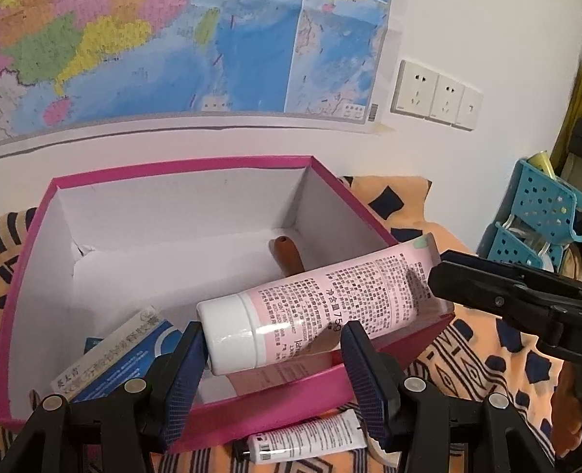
> I want to know how far the point at (145, 192) is from the camera. Use cm.
Around 28.2 centimetres
> How far back from the lens is the point at (372, 34), in cm?
Around 32.7 centimetres
> For this image, is the camera closer to the point at (334, 297) or not, when compared with the point at (361, 447)? Return a boolean.
True
> If you stretched a string from the point at (379, 156) straight to the point at (145, 192), how long would it be, in cm?
Around 35.4 centimetres
> Check whether the distance from the camera to the point at (231, 17) exceeds 50 centimetres. Return a boolean.
False
> depth from camera for the point at (379, 156)
Use cm.
Around 45.9 centimetres
> Along the viewing direction, how far away is the point at (38, 322), in cm?
Around 15.5 centimetres
> Between the point at (361, 447) and the point at (334, 297), what's the distance, in cm?
Around 15.7 centimetres
